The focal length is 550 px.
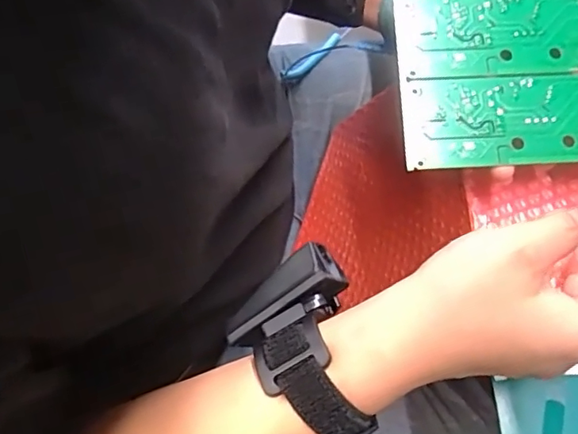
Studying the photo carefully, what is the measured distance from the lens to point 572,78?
1.073 ft

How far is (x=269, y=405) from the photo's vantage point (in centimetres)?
25.2

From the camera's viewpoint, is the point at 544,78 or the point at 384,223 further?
the point at 384,223

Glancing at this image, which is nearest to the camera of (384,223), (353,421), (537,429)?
(353,421)

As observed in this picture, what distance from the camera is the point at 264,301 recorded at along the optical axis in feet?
1.004

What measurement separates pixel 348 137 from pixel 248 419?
1.026 ft

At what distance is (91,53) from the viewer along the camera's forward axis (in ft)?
0.605

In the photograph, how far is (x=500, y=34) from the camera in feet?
1.101

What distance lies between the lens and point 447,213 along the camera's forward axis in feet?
1.187

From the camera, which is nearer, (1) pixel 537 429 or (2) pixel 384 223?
(1) pixel 537 429

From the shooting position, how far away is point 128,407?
269mm

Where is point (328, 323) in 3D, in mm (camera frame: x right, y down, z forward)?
(19, 49, 255)

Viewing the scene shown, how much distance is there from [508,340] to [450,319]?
27 mm

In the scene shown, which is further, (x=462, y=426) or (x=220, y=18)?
(x=462, y=426)

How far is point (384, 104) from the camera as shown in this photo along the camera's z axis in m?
0.458

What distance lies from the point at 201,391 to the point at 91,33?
165 millimetres

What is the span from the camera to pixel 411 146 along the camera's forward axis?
0.325 meters

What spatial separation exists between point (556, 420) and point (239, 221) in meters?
0.218

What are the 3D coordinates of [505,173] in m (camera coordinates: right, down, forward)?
(0.131, -0.026, 0.319)

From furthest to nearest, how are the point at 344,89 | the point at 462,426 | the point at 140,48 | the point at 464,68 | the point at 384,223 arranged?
the point at 344,89
the point at 462,426
the point at 384,223
the point at 464,68
the point at 140,48

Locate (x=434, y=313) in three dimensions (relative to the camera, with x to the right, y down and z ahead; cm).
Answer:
(6.4, 4.3, 23.6)

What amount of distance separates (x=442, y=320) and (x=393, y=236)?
177 mm

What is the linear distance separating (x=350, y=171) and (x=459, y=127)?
17.1 cm
